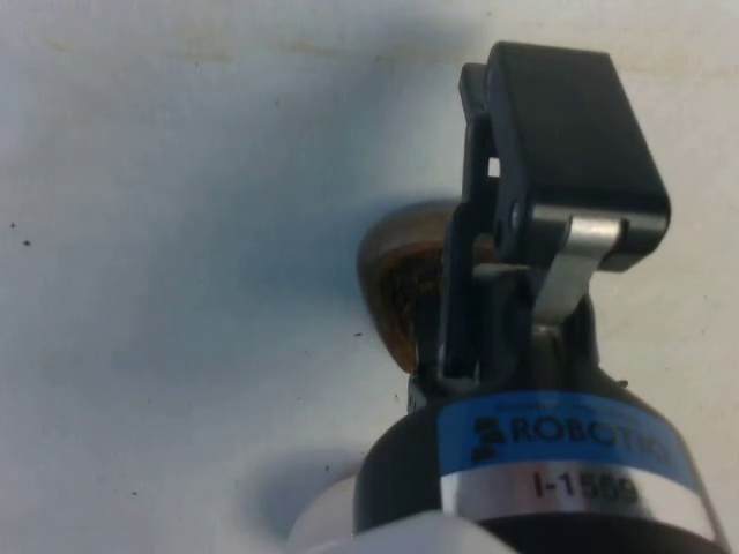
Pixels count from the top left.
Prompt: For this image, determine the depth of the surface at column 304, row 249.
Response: 298mm.

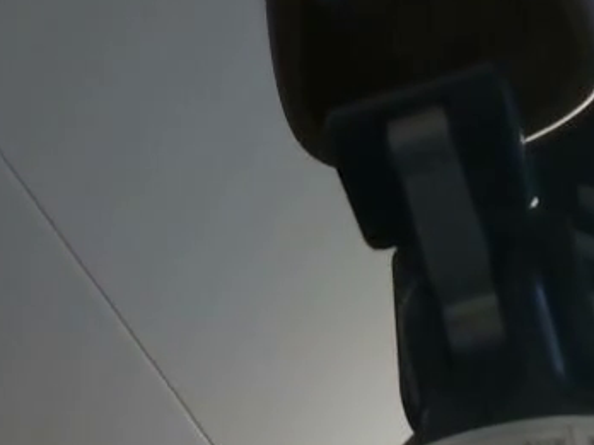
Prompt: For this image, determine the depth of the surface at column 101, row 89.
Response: 1289mm.

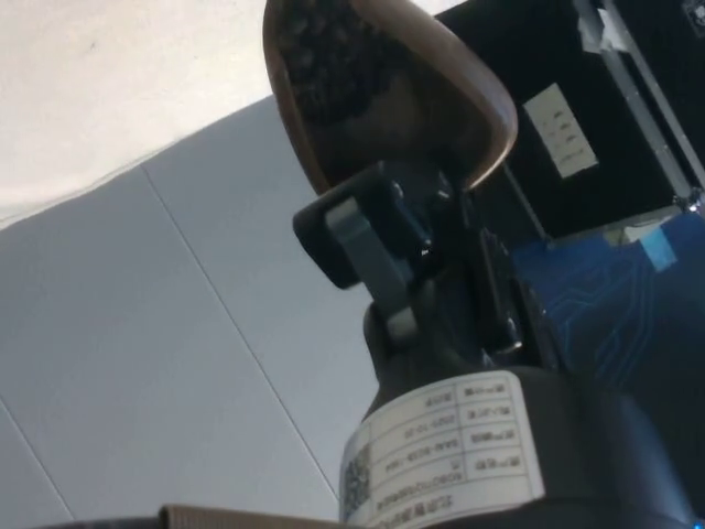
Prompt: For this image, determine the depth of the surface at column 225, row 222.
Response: 1269mm.

